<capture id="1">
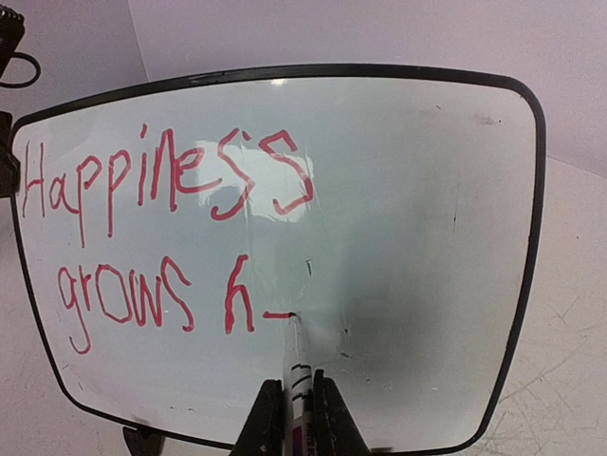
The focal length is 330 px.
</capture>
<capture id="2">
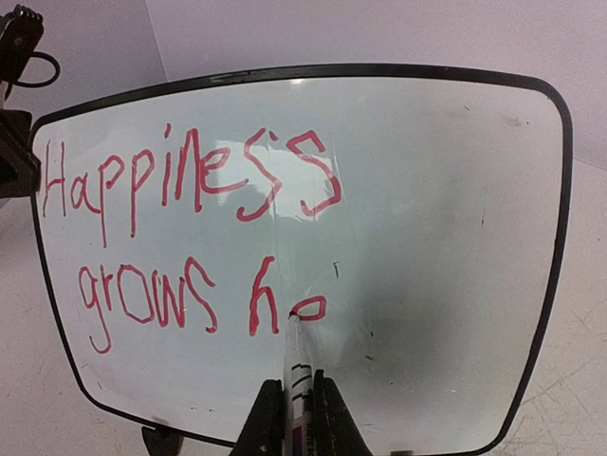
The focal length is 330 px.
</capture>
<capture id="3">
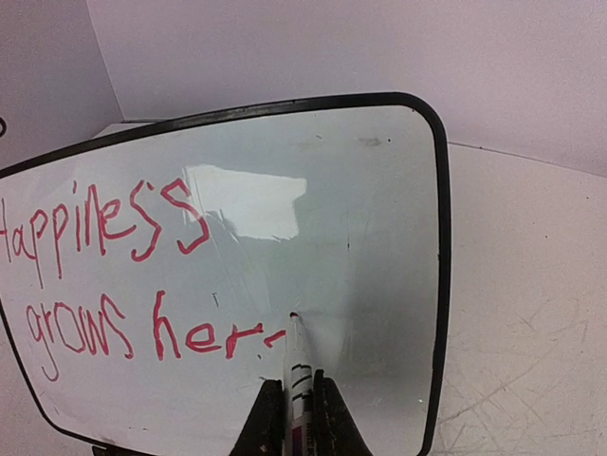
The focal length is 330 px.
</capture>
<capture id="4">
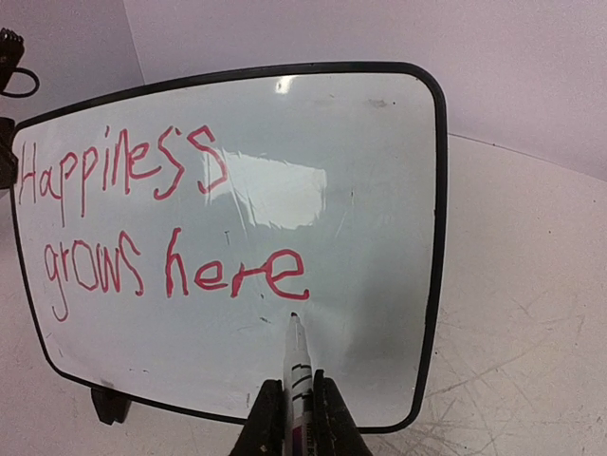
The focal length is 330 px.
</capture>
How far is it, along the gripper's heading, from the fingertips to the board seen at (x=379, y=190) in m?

0.080 metres

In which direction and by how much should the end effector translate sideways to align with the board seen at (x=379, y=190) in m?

right by 0.037 metres

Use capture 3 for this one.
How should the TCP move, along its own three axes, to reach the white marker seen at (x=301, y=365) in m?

left by 0.001 metres; up by 0.005 metres; forward by 0.008 metres

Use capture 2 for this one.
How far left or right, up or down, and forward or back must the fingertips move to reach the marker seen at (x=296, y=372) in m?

left by 0.002 metres; up by 0.006 metres; forward by 0.004 metres

